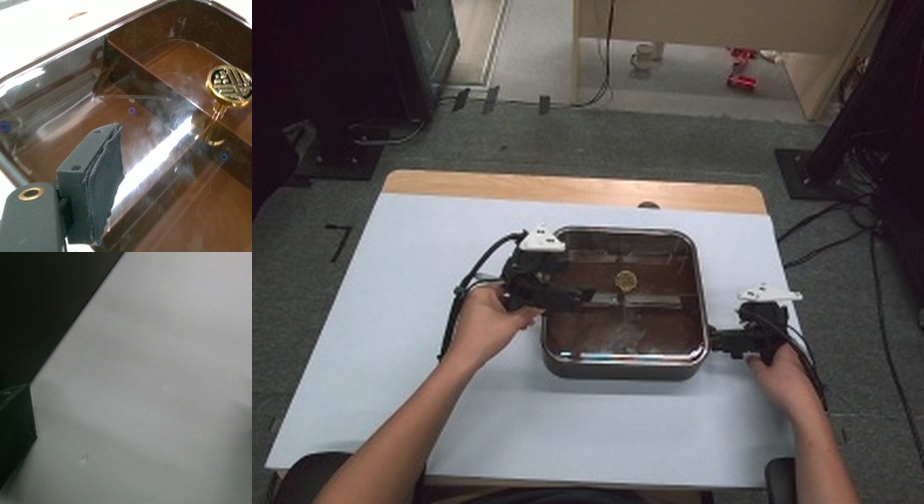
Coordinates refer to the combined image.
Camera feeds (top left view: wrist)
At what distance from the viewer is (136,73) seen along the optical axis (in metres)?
0.233

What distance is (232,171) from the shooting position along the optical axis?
0.209 metres

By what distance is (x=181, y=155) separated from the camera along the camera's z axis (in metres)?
0.221

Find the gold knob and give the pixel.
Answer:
(230, 85)

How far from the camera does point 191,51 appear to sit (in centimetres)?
29.9

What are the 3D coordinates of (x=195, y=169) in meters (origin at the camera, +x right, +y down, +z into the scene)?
(0.060, 0.038, 0.213)

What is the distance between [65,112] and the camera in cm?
24.7

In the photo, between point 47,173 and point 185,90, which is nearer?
point 47,173

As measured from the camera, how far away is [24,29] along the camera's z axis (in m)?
0.323

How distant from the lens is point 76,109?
0.250m

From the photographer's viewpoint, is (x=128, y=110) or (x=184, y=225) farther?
(x=128, y=110)

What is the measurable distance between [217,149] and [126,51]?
0.135 m

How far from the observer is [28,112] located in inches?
8.81

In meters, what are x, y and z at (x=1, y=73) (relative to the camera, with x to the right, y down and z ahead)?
(-0.121, -0.053, 0.282)

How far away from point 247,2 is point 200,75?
8.21 inches

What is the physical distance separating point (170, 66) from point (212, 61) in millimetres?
52

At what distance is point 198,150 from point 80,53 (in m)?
0.133
